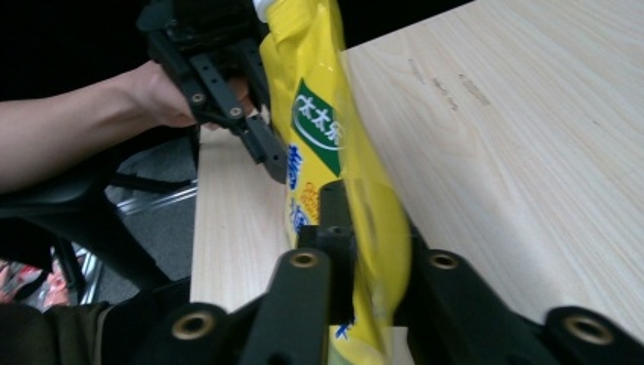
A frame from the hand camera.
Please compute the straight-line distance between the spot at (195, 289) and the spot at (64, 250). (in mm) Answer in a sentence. The direct distance between the spot at (195, 289) and the spot at (64, 250) works out to 1187 millimeters.
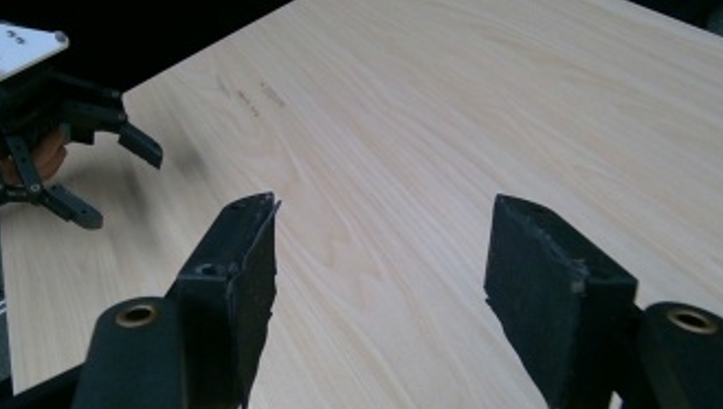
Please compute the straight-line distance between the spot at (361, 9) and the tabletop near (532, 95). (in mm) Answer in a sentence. The direct distance between the spot at (361, 9) and the tabletop near (532, 95) works out to 229 millimeters.
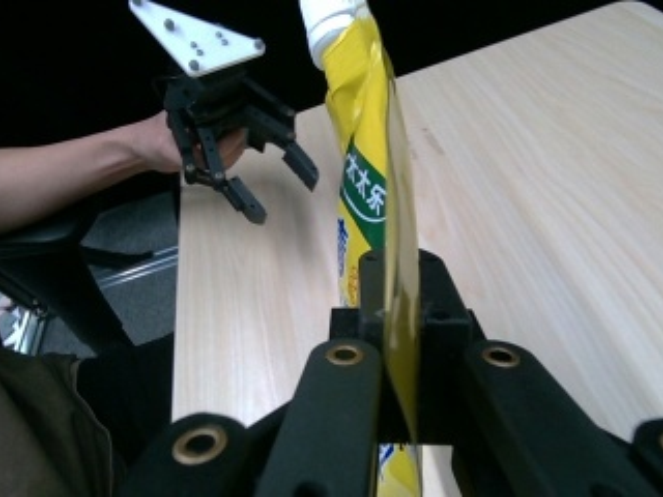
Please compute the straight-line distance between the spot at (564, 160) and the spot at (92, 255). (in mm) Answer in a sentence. The direct distance between the spot at (564, 160) and the spot at (92, 255) works out to 1353 millimeters.
